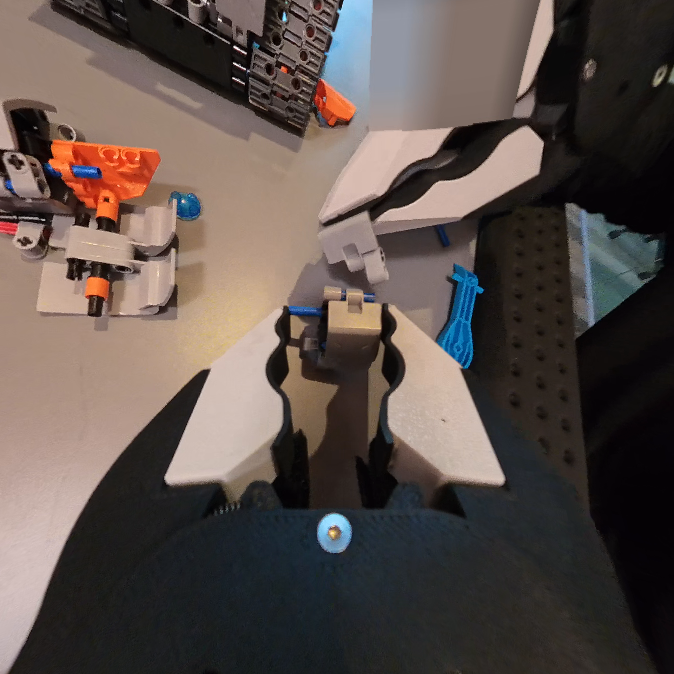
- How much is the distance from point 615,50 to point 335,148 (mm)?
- 159 millimeters.
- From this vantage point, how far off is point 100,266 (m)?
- 0.123 meters.
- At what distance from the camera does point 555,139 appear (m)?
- 0.125 meters.
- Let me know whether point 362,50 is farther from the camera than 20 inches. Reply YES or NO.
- NO.
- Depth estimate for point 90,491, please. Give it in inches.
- 4.3 inches.
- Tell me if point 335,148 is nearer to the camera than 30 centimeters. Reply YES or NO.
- YES.
